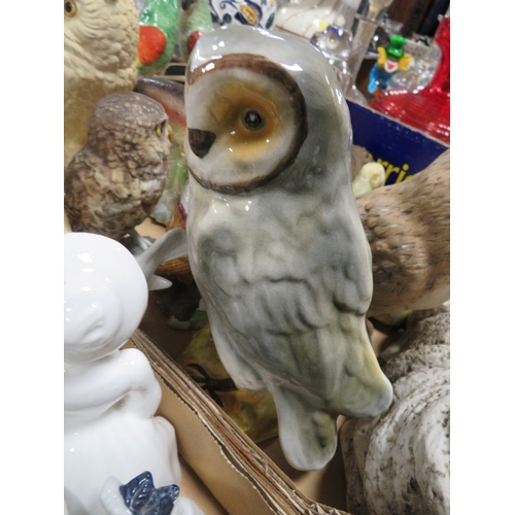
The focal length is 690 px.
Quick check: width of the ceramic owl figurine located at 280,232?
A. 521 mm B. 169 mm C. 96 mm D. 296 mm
C.
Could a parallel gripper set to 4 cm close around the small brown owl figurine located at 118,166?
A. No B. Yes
A.
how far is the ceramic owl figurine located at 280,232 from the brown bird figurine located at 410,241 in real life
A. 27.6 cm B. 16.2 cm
B.
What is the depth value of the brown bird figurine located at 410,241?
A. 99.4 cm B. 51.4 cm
B.
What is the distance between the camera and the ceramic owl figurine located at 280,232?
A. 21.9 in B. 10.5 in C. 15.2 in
C.
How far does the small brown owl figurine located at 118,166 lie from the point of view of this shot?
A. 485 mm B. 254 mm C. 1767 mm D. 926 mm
A.
